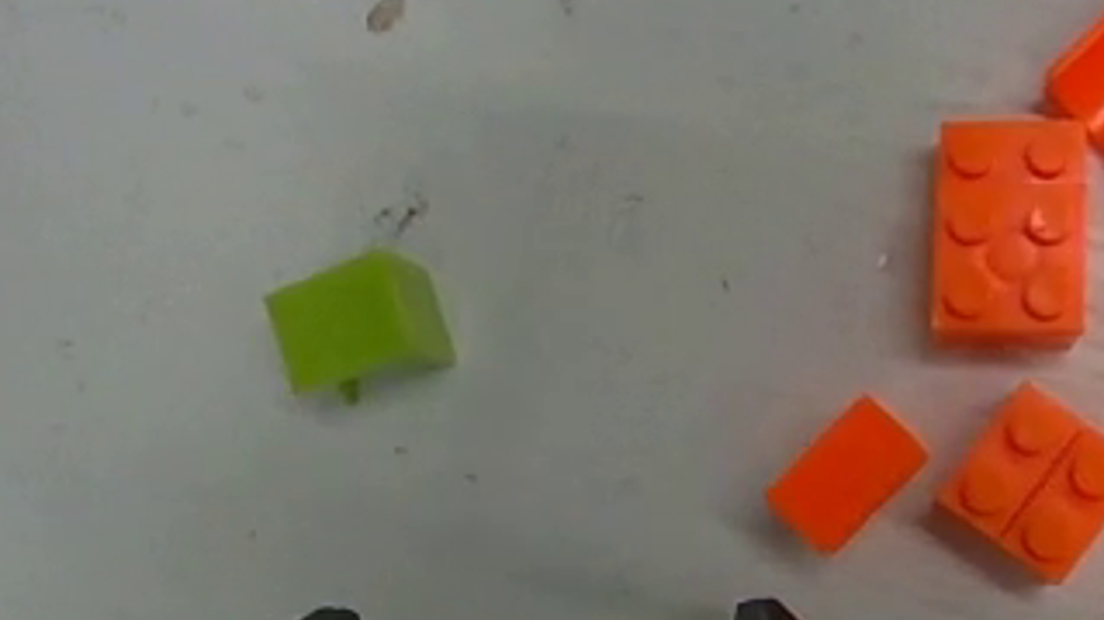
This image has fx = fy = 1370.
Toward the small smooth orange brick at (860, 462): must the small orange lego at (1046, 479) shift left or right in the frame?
left
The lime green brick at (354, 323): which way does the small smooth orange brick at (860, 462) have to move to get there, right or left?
left
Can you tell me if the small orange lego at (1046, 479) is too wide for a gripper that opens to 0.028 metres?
No.
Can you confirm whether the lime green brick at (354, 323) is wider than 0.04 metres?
No.
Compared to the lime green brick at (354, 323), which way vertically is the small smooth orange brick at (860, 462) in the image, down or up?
down
